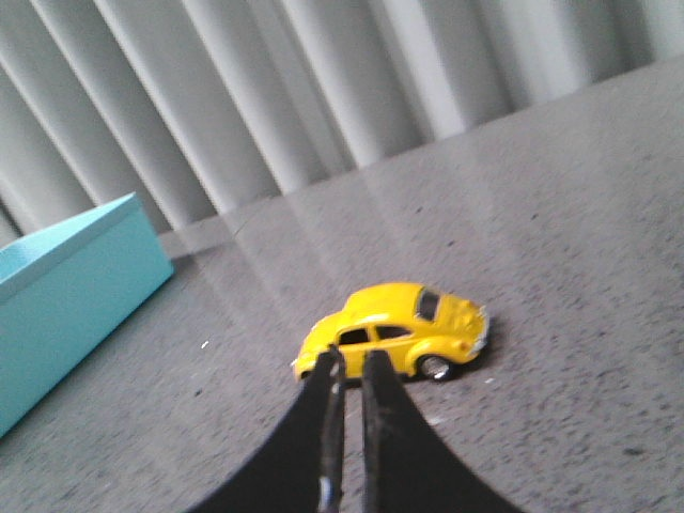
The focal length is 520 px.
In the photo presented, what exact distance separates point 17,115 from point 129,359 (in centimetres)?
57.7

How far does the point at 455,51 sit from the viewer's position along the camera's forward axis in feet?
1.97

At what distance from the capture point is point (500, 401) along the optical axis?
0.753 feet

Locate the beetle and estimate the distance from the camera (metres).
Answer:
[395,325], 0.254 metres

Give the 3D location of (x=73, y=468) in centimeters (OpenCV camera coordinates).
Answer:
(-17.3, 14.2, 33.5)

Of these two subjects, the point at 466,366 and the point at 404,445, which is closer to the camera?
the point at 404,445

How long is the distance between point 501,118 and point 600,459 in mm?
495

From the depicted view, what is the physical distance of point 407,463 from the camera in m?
0.07

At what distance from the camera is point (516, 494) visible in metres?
0.19

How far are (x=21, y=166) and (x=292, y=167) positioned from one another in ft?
1.52

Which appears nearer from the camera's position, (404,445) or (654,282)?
(404,445)

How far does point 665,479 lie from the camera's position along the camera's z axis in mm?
170

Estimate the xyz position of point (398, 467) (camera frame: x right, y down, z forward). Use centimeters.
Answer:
(0.7, 3.0, 7.1)

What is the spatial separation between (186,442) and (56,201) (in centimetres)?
71.9

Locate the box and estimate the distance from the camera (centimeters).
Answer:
(63, 289), 48.6 centimeters

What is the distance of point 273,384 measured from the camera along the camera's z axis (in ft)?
1.05

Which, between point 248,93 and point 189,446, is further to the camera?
point 248,93

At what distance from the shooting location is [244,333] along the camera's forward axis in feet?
1.31

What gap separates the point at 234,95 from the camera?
0.70m
